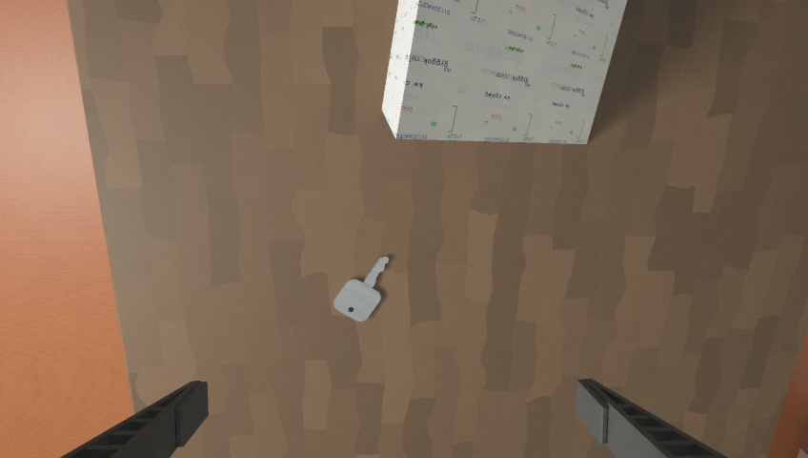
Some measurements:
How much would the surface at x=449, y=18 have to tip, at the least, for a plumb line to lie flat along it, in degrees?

49

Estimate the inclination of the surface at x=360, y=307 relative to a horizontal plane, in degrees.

0

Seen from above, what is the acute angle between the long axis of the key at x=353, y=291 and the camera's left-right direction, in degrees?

56

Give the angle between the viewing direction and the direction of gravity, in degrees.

19

